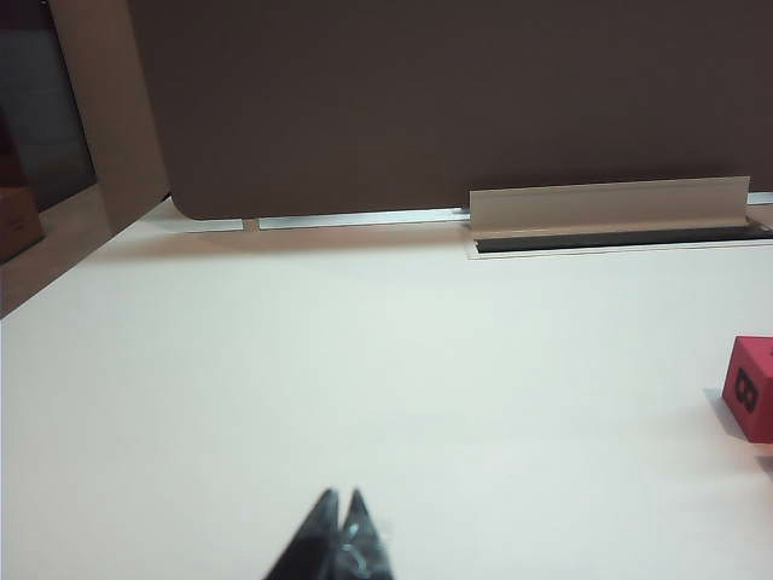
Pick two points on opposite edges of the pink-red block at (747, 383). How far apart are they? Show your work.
True span ≈ 6.8 cm
Opposite edges: (747, 335), (747, 439)
Span in the image = 439 − 335 = 104 px
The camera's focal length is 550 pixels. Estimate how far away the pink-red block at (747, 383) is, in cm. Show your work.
Depth = focal length × true span ÷ span in the image = 550 × 6.8 ÷ 104 = 36.0 cm
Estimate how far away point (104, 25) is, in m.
2.034
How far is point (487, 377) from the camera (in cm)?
43.0
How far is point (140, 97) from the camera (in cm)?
215.4
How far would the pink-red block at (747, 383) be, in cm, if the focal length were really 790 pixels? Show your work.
Depth = focal length × true span ÷ span in the image = 790 × 6.8 ÷ 104 = 51.7 cm
